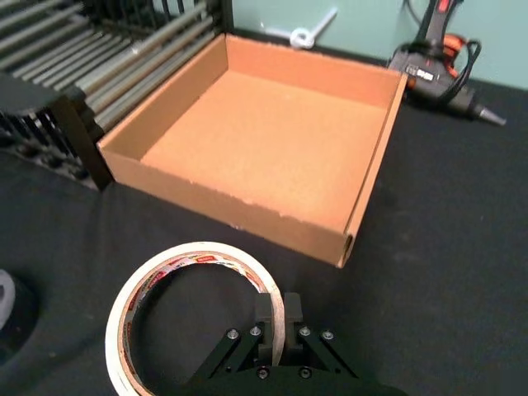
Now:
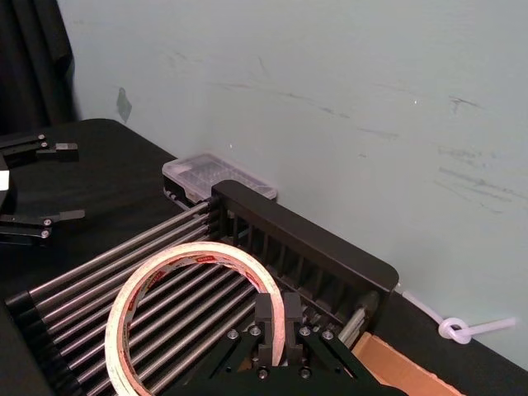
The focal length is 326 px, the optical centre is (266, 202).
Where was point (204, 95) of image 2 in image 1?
out of view
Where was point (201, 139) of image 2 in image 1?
out of view
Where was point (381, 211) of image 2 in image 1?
out of view
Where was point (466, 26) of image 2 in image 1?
out of view
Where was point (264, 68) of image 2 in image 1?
out of view
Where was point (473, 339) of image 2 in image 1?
[315, 42]
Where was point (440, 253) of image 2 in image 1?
out of view
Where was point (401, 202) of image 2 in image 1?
out of view
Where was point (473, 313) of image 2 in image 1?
[311, 19]
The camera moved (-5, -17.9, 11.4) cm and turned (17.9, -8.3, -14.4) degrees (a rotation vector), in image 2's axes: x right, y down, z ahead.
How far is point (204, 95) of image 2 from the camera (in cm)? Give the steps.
Match in image 1: out of view, so can't triangulate
Estimated depth ~ 49.1 cm
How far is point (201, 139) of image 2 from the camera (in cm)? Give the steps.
Match in image 1: out of view, so can't triangulate
Estimated depth ~ 54.0 cm
